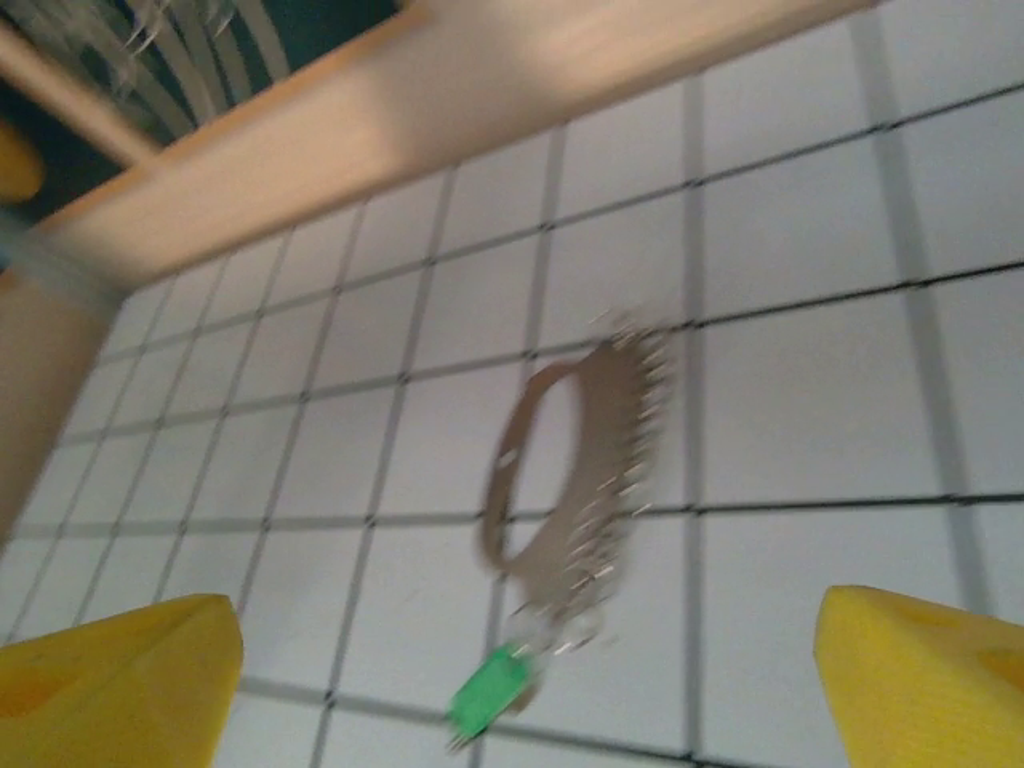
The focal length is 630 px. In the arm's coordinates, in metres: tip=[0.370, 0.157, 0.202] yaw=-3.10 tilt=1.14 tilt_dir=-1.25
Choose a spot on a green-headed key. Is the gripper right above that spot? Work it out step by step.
Green-headed key: at (488, 692)
Going straight down, the gripper lands at: (796, 734)
Offset right in the image: about -0.131 m
Offset up in the image: about 0.025 m
Image right, in the arm's axes = (cos(yaw), sin(yaw)) = (cos(-3.10), sin(-3.10)) = (-0.999, -0.042)
Image up, in the arm's axes = (-sin(yaw), cos(yaw)) = (0.042, -0.999)
Move = offset right * image right + offset up * image up = -0.131 * (-0.999, -0.042) + 0.025 * (0.042, -0.999) = (0.132, -0.019) m
Goal = tip + move = (0.370, 0.157) + (0.132, -0.019) = (0.502, 0.138) m
Distance to move = sqrt(0.132^2 + (-0.019)^2) = 0.133 m
Lined up (within 0.02 m)? 0.133 >= 0.02, so no
